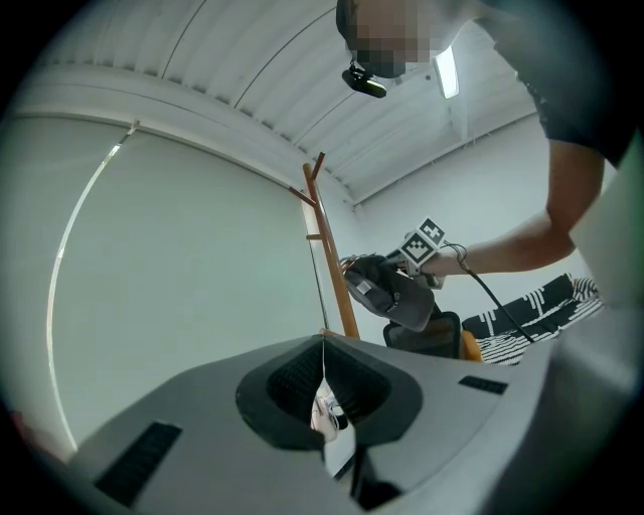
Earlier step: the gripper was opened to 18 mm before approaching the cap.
The point at pixel column 392, row 291 is how far from point column 210, row 349 in m? No need to be exact. -> 0.89
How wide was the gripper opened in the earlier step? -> 18 mm
Say the depth of the stand at pixel column 332, row 272. Answer in m. No need to be exact. -> 0.37
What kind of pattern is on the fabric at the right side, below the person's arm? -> Black and white stripes
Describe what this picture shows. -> A fisheye view past a grey gripper shows a person leaning in with a marker-covered device and a dark cap, near a wooden coat stand in a white-walled room.
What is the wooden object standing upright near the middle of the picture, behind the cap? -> A coat stand
